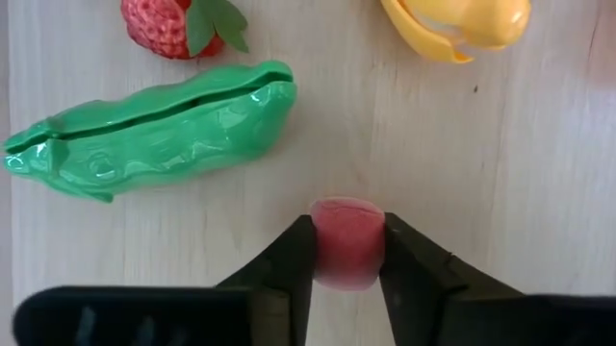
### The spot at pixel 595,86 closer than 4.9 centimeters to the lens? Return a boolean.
false

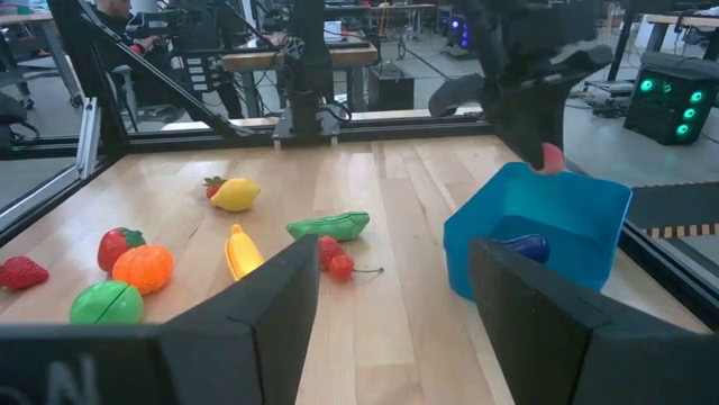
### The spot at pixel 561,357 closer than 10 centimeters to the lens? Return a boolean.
true

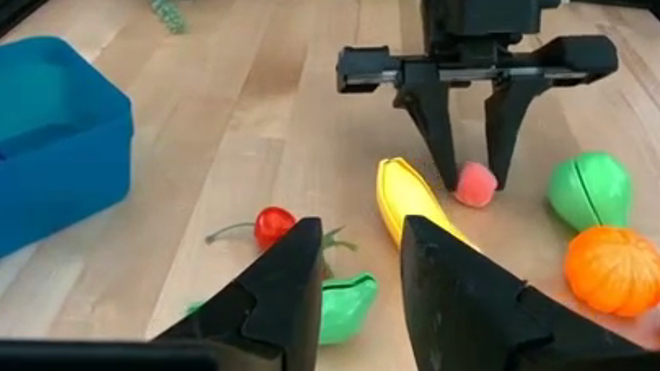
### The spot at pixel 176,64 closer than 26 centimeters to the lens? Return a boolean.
false

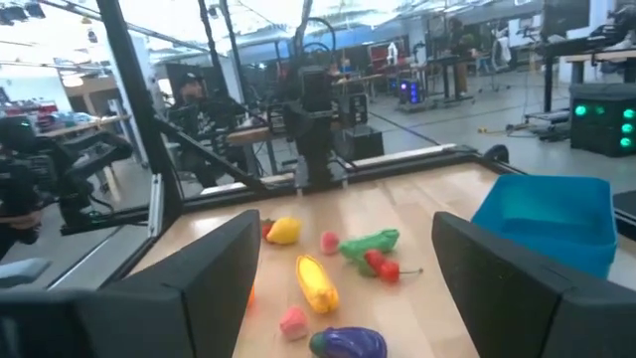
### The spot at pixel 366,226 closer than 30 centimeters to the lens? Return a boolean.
false

